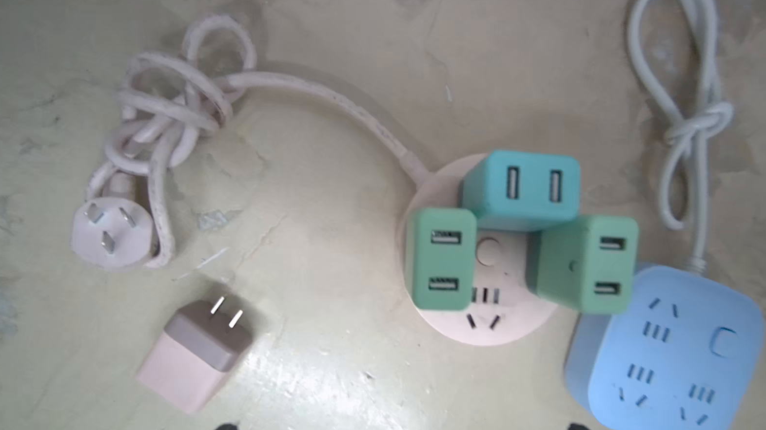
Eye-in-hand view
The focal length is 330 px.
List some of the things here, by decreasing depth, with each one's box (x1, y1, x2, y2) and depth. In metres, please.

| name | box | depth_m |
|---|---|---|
| round pink power strip | [396, 154, 557, 346] | 0.189 |
| pink charger | [137, 297, 252, 414] | 0.182 |
| green USB charger | [526, 215, 639, 314] | 0.141 |
| green USB charger | [405, 208, 477, 311] | 0.137 |
| teal USB charger | [461, 150, 580, 232] | 0.136 |

